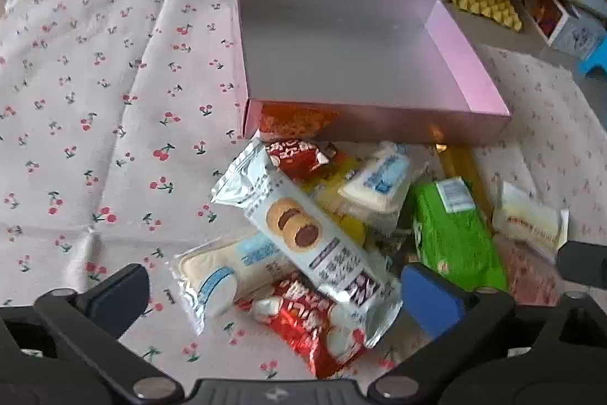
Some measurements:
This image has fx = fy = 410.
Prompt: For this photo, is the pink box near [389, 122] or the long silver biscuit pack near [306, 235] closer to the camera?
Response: That's the long silver biscuit pack.

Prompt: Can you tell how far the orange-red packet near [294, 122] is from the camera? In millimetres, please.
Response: Roughly 276 mm.

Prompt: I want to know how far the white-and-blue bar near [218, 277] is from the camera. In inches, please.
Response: It's 9.2 in away.

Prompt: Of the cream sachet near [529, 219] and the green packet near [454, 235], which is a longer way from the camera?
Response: The cream sachet is the farther one.

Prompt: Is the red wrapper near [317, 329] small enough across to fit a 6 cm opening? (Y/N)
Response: Y

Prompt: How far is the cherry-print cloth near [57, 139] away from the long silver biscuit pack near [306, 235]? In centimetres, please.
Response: 21.2 cm

